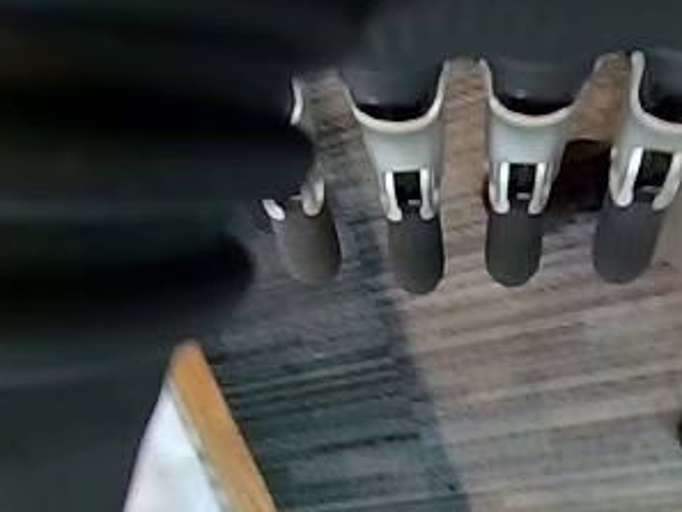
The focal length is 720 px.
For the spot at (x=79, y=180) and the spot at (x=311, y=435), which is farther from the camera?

The spot at (x=311, y=435)

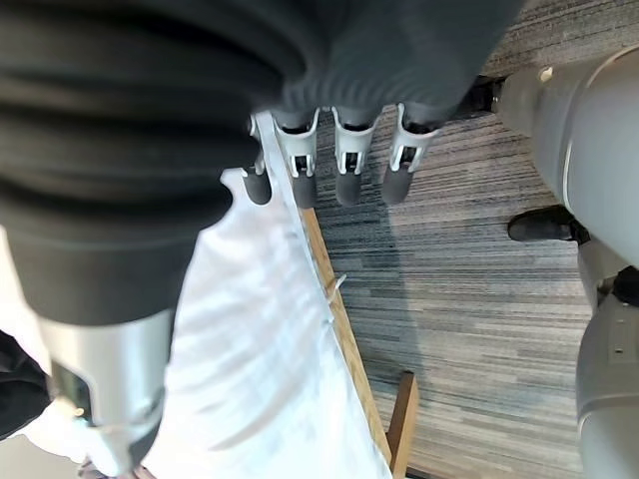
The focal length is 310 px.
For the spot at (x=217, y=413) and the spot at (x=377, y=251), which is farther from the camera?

The spot at (x=377, y=251)

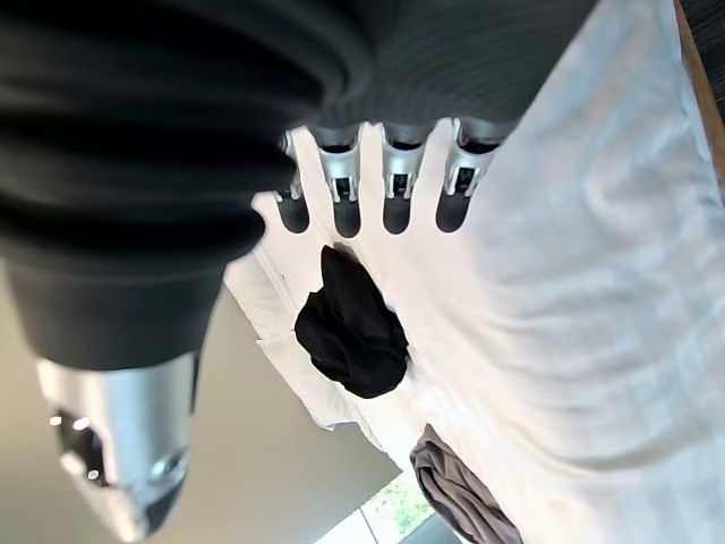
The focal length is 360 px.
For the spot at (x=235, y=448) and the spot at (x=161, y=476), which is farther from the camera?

The spot at (x=235, y=448)

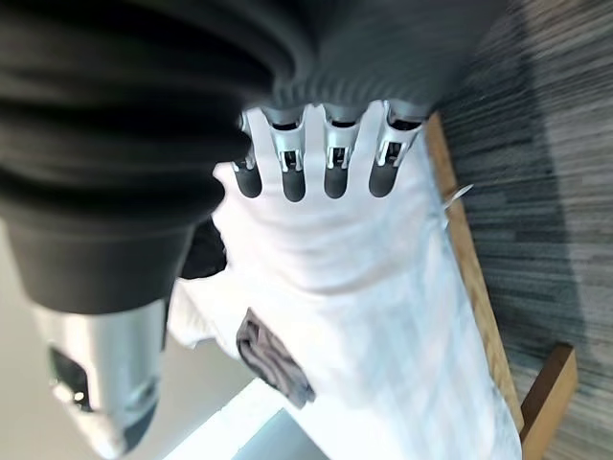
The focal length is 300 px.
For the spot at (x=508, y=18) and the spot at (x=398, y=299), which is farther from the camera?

The spot at (x=508, y=18)

